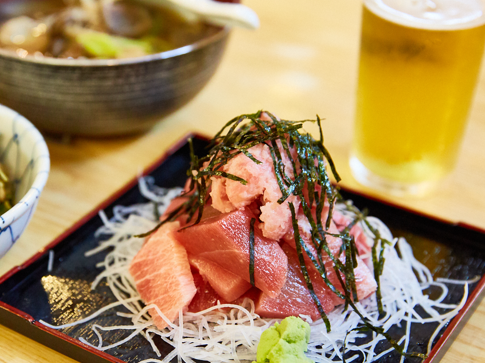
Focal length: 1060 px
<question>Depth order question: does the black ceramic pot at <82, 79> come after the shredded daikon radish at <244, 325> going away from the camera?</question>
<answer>Yes</answer>
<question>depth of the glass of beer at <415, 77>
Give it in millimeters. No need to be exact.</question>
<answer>513</answer>
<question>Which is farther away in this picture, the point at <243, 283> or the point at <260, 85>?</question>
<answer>point at <260, 85></answer>
